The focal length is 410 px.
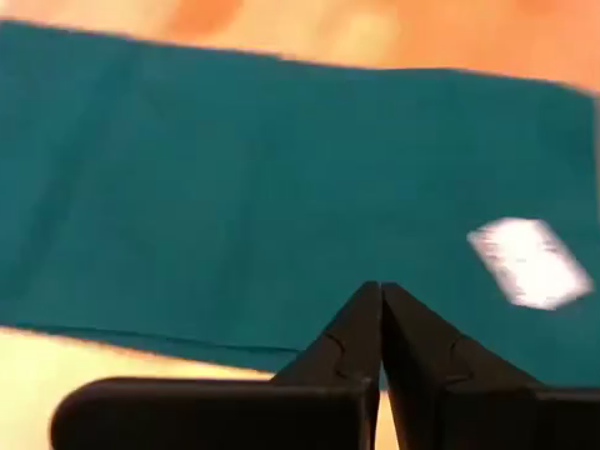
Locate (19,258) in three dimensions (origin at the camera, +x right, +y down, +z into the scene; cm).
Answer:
(-16.0, 1.9, 24.6)

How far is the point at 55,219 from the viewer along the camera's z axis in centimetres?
25.8

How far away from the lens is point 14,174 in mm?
277

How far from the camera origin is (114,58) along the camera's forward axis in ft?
1.070

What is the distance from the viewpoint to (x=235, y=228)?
246 mm

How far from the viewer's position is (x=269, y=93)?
29.9cm

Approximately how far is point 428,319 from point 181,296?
175mm

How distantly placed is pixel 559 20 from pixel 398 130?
19.6 cm

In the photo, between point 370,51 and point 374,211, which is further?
point 370,51

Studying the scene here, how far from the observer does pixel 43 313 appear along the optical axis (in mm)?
228

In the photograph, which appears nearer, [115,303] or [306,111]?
[115,303]

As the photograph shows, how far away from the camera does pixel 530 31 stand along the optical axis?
320mm

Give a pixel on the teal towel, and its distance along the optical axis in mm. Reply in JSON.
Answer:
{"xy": [250, 213], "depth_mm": 251}

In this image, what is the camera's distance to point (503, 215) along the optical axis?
9.43 inches

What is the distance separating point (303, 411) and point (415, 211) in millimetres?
222

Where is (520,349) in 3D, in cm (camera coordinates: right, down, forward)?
(11.7, 6.6, 20.2)

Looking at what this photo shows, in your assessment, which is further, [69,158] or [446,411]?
[69,158]

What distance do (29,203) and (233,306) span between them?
0.487ft
